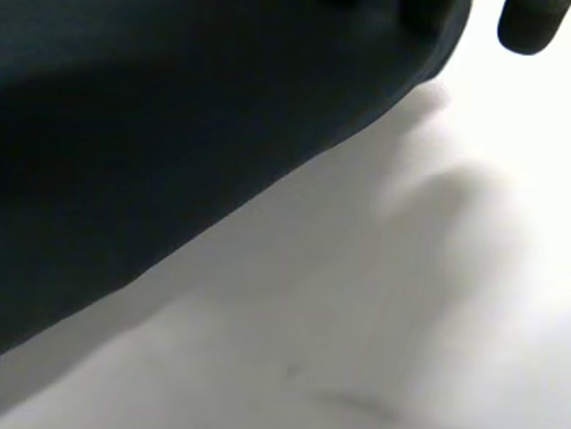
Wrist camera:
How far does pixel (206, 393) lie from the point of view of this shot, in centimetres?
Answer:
11.7 cm.
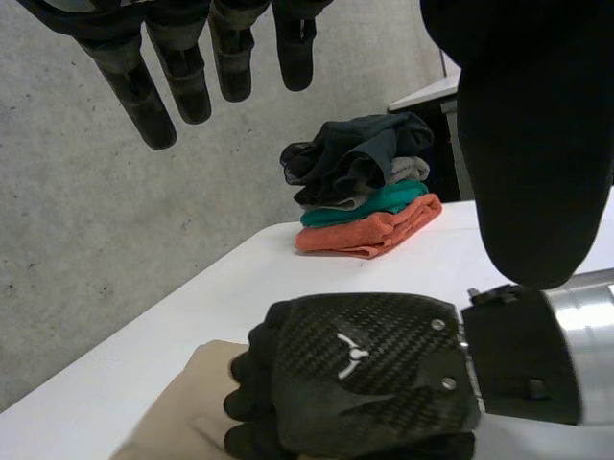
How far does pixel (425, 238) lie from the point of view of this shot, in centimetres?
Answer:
60.8 cm.
